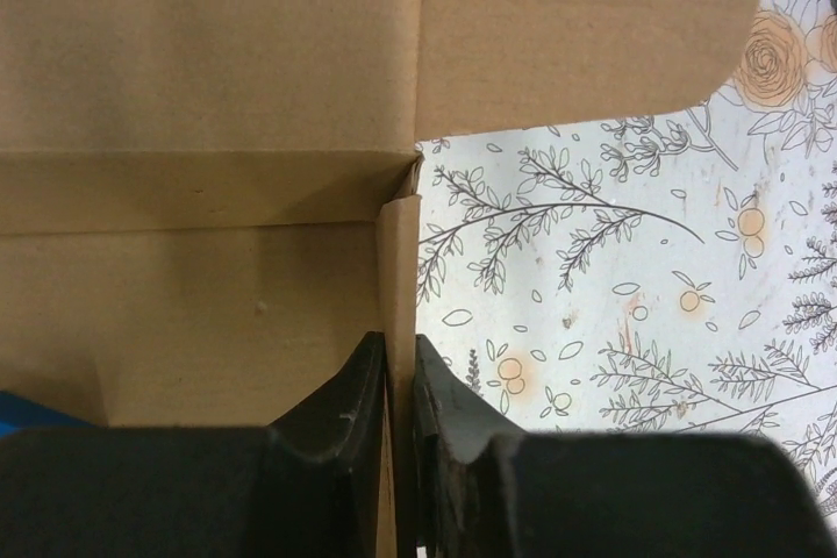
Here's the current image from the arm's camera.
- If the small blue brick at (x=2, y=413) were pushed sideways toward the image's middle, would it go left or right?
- right
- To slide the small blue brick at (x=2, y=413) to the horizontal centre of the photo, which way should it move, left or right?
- right
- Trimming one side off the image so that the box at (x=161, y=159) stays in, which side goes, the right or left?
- right
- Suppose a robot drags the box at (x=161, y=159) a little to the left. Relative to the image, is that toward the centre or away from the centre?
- away from the centre
